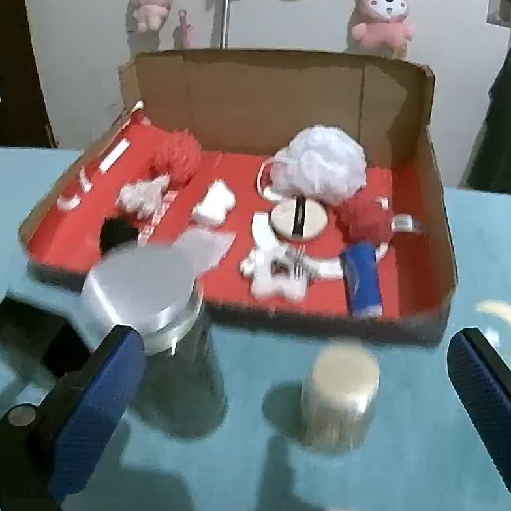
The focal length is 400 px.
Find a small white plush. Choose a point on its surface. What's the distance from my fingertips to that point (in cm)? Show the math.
Where the fingertips would meet: at (297, 331), depth ≈ 12.9 cm
Small white plush: at (211, 211), depth ≈ 37.7 cm
Ahead = object depth − fingertip depth = 37.7 − 12.9 = 24.8 cm
Right of the fingertips ≈ -7.9 cm
Down from the fingertips ≈ -4.4 cm
Straight-line distance = √(ahead² + right² + down²) = √(24.8² + (-7.9)² + (-4.4)²) = 26.4 cm
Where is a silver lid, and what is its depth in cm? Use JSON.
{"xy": [146, 288], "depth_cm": 16.8}
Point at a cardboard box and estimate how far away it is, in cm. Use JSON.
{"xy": [244, 105], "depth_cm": 46.2}
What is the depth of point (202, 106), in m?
0.470
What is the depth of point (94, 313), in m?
0.156
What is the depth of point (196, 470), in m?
0.211
